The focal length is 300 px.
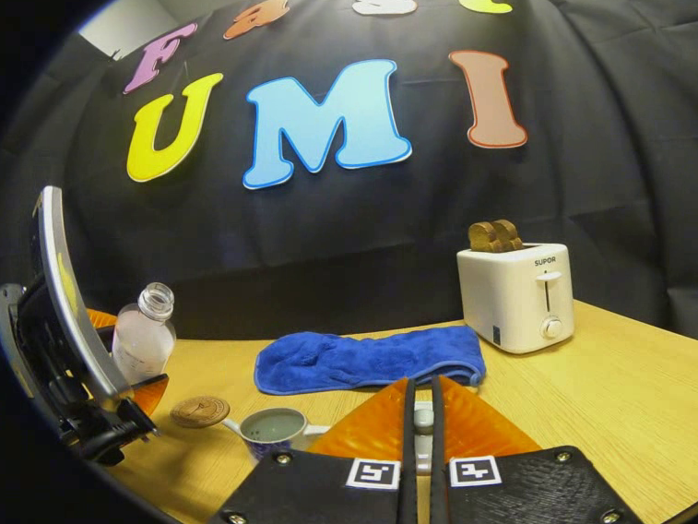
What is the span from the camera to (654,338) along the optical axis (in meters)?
0.221

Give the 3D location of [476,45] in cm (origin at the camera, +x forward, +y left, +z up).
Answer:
(53.7, -29.4, 67.1)

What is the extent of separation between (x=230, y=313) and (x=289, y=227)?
275 mm

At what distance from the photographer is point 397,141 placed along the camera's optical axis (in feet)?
1.840

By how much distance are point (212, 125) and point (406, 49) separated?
541 mm

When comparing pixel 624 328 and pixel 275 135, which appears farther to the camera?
pixel 275 135

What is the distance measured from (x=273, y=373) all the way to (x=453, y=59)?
2.807 ft

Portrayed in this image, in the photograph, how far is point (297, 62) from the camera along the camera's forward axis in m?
0.605

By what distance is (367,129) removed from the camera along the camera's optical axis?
22.49 inches

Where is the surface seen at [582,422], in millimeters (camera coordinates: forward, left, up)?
(159, -188, -166)

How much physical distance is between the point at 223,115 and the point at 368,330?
0.694m

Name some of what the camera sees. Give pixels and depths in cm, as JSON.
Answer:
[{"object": "round coaster", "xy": [200, 412], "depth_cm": 30.2}, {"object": "lid", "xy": [423, 420], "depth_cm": 9.7}]

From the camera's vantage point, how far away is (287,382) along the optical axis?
0.382 m

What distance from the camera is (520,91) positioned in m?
0.530

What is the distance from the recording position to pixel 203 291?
2.159ft

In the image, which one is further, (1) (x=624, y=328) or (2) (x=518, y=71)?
(2) (x=518, y=71)

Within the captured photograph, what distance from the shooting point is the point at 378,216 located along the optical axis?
58.4cm
